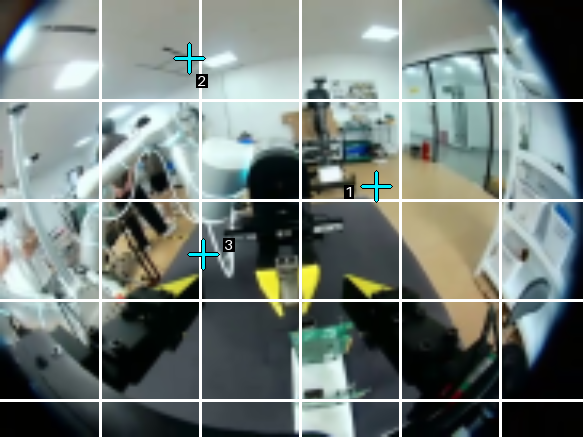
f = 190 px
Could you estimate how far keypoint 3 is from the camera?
1.8 feet

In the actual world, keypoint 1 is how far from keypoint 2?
12.2 feet

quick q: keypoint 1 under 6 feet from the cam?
No

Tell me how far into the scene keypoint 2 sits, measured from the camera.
7.4 feet

